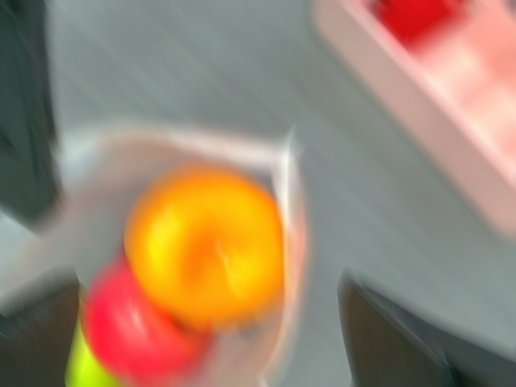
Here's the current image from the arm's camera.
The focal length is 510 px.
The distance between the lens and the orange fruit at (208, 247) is 9.5 inches.
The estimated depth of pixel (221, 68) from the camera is 19.4 inches.
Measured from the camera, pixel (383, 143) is 18.7 inches away.
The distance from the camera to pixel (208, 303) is 9.6 inches.
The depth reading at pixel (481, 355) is 3.5 inches.
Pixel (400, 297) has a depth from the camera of 16.9 inches.
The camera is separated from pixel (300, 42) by 19.9 inches.
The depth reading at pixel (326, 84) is 19.4 inches.
